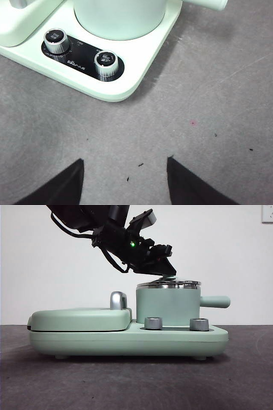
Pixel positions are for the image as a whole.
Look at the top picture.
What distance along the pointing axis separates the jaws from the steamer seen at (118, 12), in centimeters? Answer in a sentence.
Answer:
The forward distance from the fingertips along the gripper's pointing direction to the steamer seen at (118, 12) is 23.4cm.
